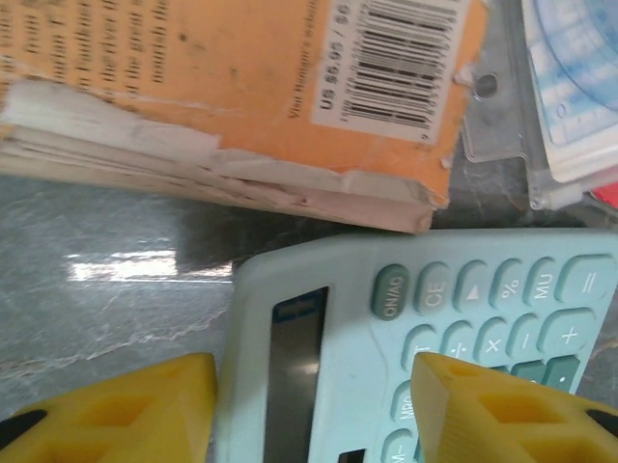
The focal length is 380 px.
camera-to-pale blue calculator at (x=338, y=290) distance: 4.0 in
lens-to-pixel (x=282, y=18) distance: 3.1 in
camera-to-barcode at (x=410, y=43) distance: 3.4 in
